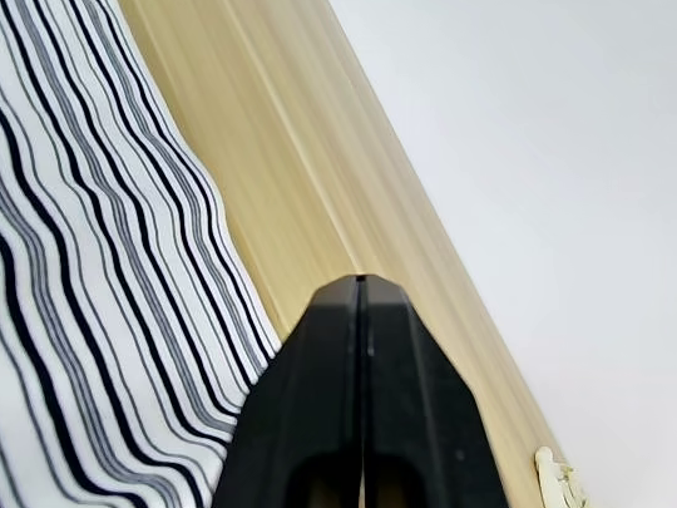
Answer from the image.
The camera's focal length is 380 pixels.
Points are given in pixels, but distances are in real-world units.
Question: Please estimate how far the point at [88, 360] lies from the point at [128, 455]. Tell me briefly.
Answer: About 37 millimeters apart.

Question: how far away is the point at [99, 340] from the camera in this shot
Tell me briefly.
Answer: Looks like 143 millimeters.

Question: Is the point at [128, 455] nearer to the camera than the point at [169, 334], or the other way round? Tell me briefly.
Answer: The point at [128, 455] is the nearer one.

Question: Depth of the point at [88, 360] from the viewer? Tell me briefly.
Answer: 136 millimeters.

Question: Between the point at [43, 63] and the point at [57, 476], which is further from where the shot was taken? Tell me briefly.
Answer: The point at [43, 63] is more distant.

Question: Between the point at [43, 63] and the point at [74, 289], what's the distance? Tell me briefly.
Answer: Approximately 117 millimeters.

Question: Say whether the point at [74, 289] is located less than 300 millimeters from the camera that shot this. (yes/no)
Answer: Yes

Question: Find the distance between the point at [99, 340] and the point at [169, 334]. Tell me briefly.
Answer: Close to 33 millimeters.

